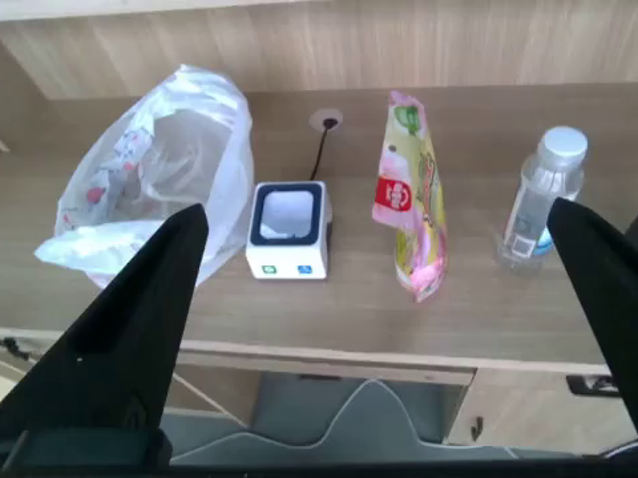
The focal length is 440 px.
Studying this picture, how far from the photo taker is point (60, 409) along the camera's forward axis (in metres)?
0.067

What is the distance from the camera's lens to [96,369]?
75 millimetres

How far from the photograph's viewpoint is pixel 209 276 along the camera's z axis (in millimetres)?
567

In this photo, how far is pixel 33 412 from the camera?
0.067 m

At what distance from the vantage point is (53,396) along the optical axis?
0.227ft

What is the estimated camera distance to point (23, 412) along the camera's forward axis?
0.067 m

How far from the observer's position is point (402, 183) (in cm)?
36.7

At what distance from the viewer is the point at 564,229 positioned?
11.0 centimetres
